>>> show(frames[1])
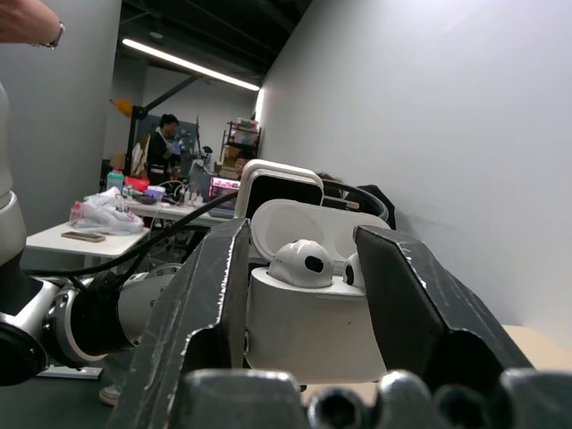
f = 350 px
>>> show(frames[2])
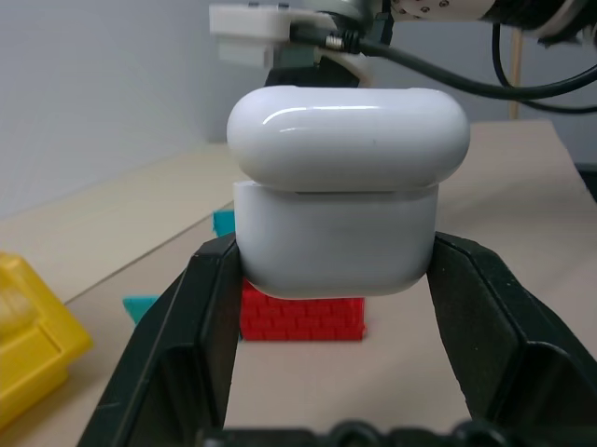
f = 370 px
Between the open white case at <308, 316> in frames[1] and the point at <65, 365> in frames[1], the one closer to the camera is the open white case at <308, 316> in frames[1].
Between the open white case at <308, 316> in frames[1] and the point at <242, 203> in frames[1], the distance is 9 centimeters.
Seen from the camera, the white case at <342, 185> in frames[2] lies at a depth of 8 centimeters.
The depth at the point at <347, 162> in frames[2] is 7 centimeters.
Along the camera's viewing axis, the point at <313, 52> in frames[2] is 19 centimeters out.
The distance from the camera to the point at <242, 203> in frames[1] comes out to 18 centimeters.
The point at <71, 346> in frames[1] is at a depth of 26 centimeters.
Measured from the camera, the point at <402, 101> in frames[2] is 7 centimeters away.
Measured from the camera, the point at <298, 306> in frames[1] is 10 centimeters away.
